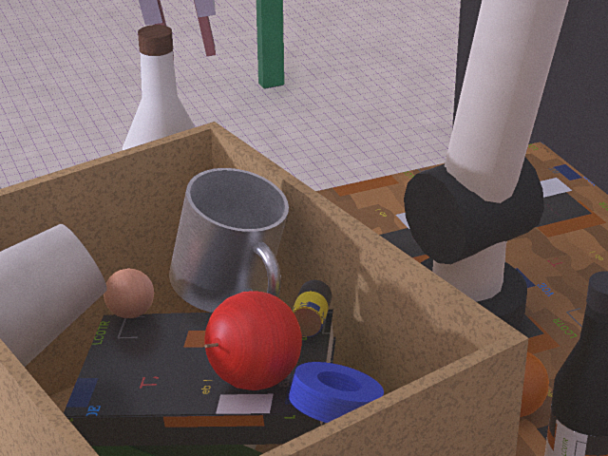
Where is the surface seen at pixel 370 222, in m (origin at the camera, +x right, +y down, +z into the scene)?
(0.075, -0.006, 1.383)

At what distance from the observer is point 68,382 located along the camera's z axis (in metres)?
1.131

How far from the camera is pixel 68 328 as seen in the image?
1103mm

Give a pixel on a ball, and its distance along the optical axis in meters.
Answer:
[128,294], 0.966 meters

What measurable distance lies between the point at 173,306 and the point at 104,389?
0.851 feet

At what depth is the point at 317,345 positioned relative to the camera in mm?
934

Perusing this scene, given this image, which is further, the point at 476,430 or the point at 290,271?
the point at 290,271

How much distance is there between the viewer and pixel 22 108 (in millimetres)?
3239

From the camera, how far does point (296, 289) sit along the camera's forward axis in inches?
41.82

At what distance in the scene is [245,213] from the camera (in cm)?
103.3

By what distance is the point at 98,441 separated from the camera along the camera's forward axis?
89.8cm

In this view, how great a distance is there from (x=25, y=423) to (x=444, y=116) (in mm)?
2468

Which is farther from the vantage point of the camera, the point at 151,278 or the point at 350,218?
the point at 151,278

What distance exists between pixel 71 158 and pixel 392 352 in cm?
215.5

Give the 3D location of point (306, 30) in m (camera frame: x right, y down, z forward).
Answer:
(0.007, -0.585, 3.669)

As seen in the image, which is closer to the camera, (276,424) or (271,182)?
(276,424)

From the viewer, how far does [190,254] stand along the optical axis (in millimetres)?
976

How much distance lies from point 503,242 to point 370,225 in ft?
0.768
